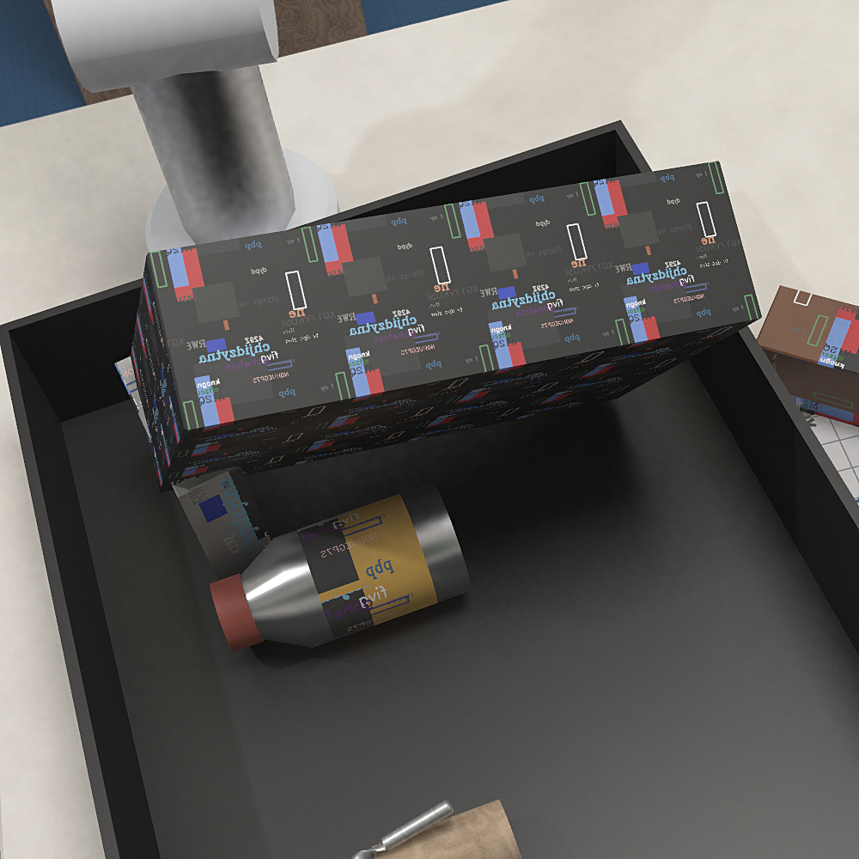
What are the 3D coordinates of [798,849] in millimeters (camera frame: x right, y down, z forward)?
(139, 158, 545)

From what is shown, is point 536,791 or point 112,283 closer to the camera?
point 536,791

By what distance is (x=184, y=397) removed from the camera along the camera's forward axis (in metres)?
0.471

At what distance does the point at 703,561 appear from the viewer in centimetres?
61.9

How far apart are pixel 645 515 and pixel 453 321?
179 mm

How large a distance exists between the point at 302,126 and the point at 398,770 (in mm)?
384

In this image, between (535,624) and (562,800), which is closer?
(562,800)

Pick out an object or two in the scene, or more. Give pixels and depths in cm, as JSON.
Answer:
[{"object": "bottle", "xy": [345, 574], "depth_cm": 58.4}]

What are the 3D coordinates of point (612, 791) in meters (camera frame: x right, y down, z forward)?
(0.071, 0.142, 0.567)

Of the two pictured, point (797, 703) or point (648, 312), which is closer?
point (648, 312)

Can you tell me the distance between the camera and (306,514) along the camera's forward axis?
656mm

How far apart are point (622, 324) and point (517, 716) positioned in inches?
6.89

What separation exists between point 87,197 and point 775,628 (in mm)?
439

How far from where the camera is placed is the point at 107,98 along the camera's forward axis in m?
2.191

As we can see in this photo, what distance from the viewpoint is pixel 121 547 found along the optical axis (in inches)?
25.90

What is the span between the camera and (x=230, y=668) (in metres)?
0.617

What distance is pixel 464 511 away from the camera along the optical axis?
0.647 metres

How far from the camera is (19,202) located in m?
0.800
